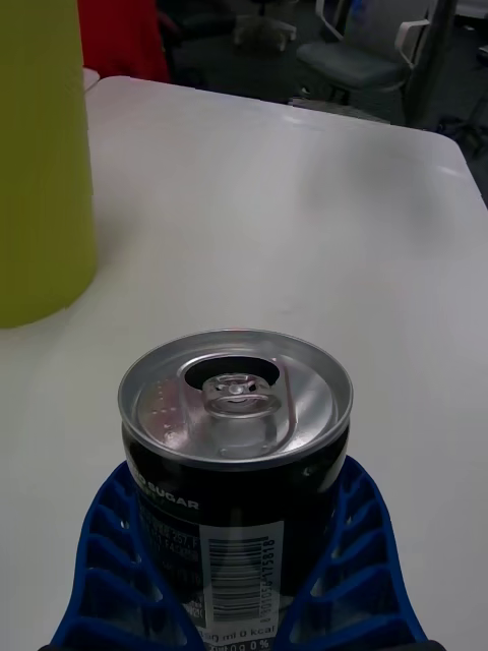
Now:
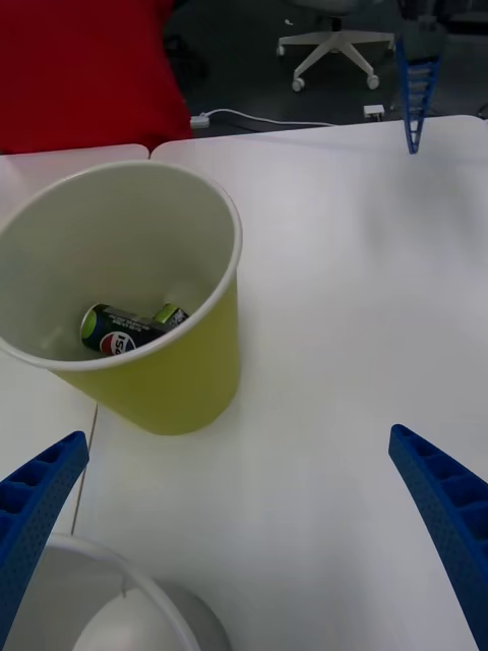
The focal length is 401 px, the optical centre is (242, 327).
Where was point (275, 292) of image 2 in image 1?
[177, 217]
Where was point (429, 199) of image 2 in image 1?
[384, 185]
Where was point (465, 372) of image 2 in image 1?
[379, 347]
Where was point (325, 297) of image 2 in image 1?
[236, 236]
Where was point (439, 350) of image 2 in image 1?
[354, 317]
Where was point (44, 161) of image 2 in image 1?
out of view
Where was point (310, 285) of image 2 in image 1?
[223, 221]
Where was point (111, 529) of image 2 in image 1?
out of view
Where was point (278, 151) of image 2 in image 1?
[238, 111]
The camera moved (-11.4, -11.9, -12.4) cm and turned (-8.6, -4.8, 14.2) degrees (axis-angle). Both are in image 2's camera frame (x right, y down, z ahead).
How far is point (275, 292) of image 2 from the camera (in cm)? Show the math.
Match in image 1: (177, 217)
Lens distortion: small
Without the rotation = (177, 217) rotated by (8.6, 4.8, -14.2) degrees = (175, 168)
Shift in y = 168 − 292 = -124 px
Pixels from centre = 168 − 327 = -159 px
Depth = (focal length × move down − pixels from centre × move ahead) ÷ shift = (401 × (-11.9) − (-159) × (-12.4)) ÷ (-124) = (-4771.9 − 1971.6) ÷ (-124) = -6743.5 ÷ (-124) = 54.4 cm
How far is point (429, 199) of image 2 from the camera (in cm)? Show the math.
Match in image 1: (384, 185)
Lens distortion: small
Without the rotation = (384, 185) rotated by (8.6, 4.8, -14.2) degrees = (383, 68)
Shift in y = 68 − 199 = -131 px
Pixels from centre = 68 − 327 = -259 px
Depth = (focal length × move down − pixels from centre × move ahead) ÷ shift = (401 × (-11.9) − (-259) × (-12.4)) ÷ (-131) = (-4771.9 − 3211.6) ÷ (-131) = -7983.5 ÷ (-131) = 60.9 cm
